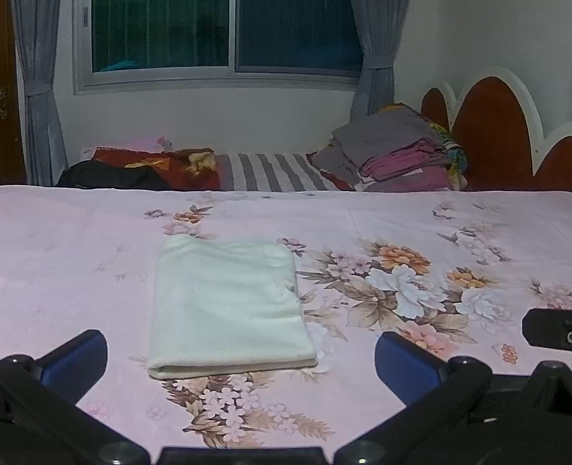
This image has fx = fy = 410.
Distance of point (386, 146) from the lens (m)? Tell me briefly. -> Around 1.78 meters.
Determine whether point (424, 98) is positioned farther from the camera than point (564, 80). -> Yes
Point (440, 166): more than 2.2 meters from the lens or not? -> No
Is point (331, 439) more in the foreground than point (350, 151)? -> Yes
Point (386, 146) and point (285, 313): distance (m)? Answer in a sentence. -> It comes to 1.49 meters.
depth from camera for point (285, 313)
Give it in m. Answer in a sentence. -> Its depth is about 0.44 meters.
